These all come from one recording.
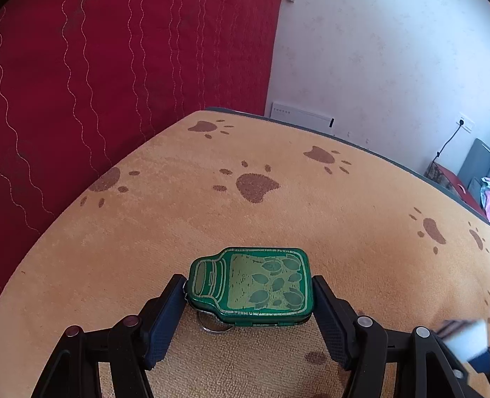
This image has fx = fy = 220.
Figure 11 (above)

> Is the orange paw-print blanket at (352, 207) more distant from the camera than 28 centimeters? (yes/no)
no
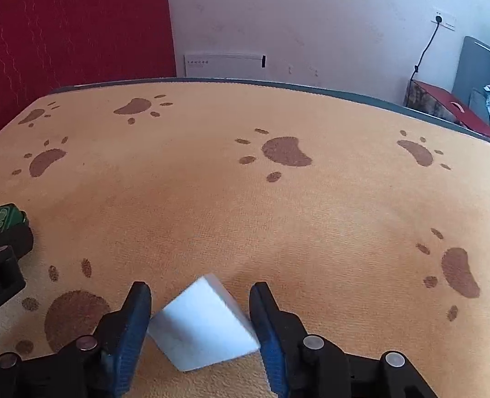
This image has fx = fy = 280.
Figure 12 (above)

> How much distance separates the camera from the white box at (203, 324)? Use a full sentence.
The image puts the white box at (203, 324) at a depth of 9.7 centimeters.
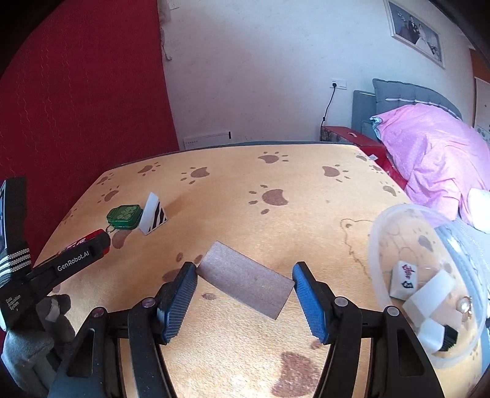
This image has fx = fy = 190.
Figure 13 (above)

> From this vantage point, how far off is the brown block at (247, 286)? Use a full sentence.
Looking through the camera, the brown block at (247, 286) is about 10.6 centimeters away.
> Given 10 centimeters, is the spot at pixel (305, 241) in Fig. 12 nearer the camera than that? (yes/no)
no
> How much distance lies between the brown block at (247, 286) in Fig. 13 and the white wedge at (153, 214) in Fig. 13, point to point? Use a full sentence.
distance from the brown block at (247, 286) in Fig. 13 to the white wedge at (153, 214) in Fig. 13 is roughly 18.9 centimeters
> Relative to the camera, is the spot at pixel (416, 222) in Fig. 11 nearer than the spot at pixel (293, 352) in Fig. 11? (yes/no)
no
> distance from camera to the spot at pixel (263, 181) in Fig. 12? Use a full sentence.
The camera is separated from the spot at pixel (263, 181) in Fig. 12 by 20.0 centimeters.
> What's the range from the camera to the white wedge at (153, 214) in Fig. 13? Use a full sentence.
The white wedge at (153, 214) in Fig. 13 has a depth from the camera of 23.8 centimeters.
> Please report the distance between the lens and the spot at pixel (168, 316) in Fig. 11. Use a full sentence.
The range from the camera to the spot at pixel (168, 316) in Fig. 11 is 8.0 centimeters.
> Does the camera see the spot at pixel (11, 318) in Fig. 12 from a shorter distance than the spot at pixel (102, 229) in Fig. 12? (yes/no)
yes
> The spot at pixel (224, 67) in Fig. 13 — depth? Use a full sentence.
From the look of it, the spot at pixel (224, 67) in Fig. 13 is 109.2 centimeters from the camera.
